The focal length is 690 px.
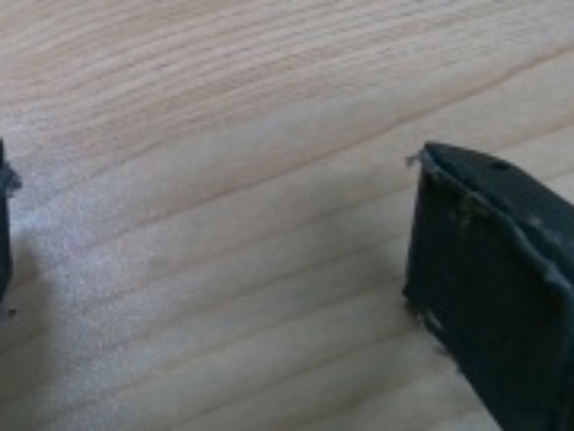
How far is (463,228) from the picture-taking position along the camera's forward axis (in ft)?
0.284

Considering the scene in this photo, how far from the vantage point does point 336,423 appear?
0.106 m

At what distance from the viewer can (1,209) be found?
3.24 inches

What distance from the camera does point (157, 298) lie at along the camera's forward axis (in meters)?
0.107

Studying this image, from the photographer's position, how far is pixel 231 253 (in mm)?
113

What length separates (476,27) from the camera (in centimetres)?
14.4

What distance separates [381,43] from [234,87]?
0.031 meters

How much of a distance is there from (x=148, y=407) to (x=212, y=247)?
0.088ft

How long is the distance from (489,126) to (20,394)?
93 millimetres

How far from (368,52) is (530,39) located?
0.109 ft

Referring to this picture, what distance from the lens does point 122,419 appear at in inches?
3.88

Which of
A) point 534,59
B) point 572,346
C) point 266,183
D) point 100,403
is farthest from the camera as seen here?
point 534,59

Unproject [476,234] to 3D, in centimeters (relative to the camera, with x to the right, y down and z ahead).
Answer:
(2.1, 0.2, 8.4)

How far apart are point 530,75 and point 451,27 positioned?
0.056 ft

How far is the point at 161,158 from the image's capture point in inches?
4.60

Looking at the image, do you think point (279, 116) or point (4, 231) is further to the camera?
point (279, 116)

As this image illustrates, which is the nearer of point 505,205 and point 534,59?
point 505,205

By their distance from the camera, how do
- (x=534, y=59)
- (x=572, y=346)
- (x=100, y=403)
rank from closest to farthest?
1. (x=572, y=346)
2. (x=100, y=403)
3. (x=534, y=59)

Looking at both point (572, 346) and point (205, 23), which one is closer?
point (572, 346)

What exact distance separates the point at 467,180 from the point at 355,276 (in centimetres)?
3.4

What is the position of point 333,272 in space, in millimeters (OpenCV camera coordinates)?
(7, 9, 116)

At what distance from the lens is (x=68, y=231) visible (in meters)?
0.108

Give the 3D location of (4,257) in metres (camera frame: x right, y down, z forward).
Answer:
(-0.040, 0.006, 0.094)
